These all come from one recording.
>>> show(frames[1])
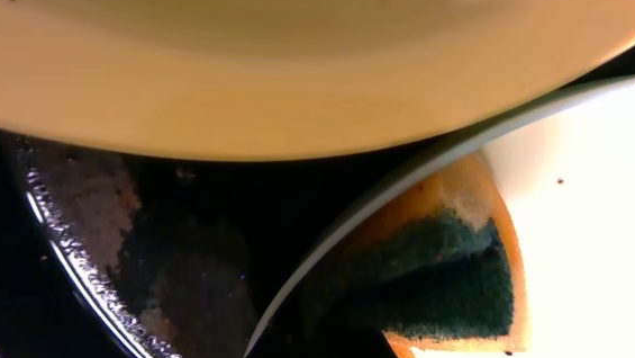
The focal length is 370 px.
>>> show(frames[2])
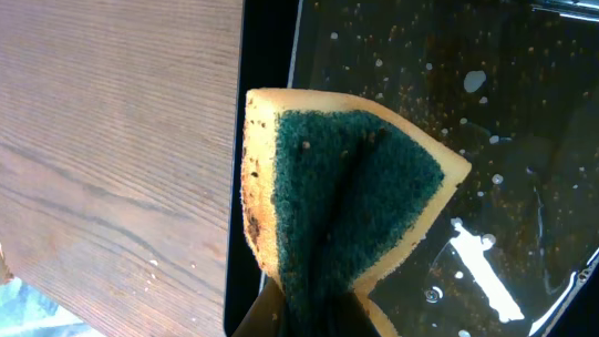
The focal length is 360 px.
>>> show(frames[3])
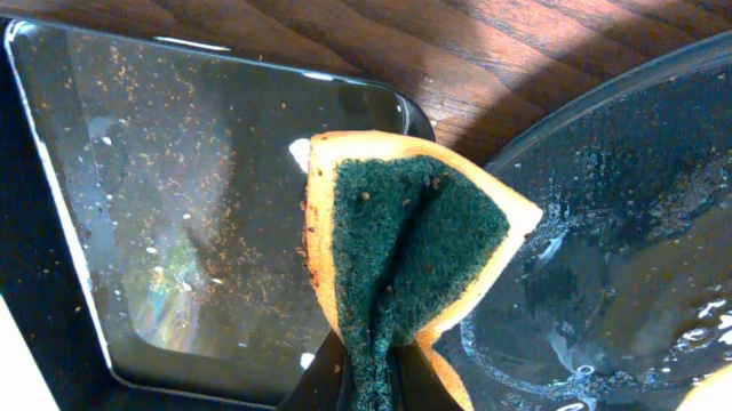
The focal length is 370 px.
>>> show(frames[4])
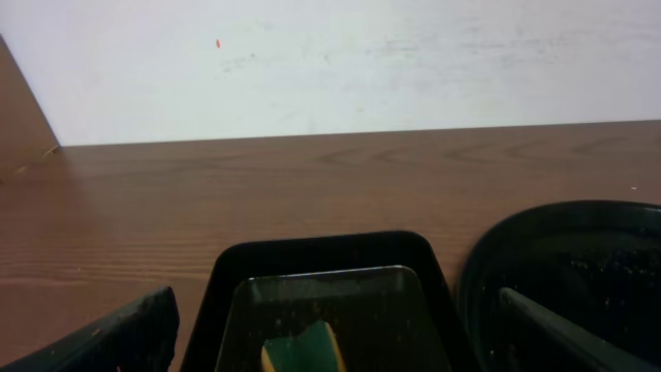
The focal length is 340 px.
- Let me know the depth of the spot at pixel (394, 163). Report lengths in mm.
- 504 mm.
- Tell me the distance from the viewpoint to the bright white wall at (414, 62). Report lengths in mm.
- 542 mm.
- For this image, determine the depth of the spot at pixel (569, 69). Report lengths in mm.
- 542 mm.
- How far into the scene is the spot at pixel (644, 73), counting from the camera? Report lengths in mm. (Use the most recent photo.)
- 544 mm.
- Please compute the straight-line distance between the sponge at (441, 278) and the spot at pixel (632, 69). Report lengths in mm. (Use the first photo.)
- 62 mm.
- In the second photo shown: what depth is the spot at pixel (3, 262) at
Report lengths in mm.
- 596 mm.
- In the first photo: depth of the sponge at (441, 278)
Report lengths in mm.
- 88 mm.
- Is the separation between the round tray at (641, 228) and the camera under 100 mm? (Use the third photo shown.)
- No.
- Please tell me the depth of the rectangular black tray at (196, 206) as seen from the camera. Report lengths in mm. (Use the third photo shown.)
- 194 mm.
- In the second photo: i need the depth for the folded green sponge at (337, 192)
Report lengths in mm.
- 75 mm.
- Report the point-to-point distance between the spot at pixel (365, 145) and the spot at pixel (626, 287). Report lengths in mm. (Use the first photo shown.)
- 101 mm.
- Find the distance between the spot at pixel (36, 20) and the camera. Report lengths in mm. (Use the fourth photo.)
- 522 mm.
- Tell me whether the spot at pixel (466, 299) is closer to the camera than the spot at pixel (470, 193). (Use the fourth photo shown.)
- Yes.
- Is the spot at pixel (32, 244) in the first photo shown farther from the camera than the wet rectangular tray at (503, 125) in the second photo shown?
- No.
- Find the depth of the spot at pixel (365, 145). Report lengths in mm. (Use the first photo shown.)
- 73 mm.
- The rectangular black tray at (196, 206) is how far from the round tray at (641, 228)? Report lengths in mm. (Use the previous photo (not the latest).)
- 226 mm.
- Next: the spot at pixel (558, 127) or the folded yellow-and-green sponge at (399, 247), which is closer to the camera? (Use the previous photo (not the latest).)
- The folded yellow-and-green sponge at (399, 247).
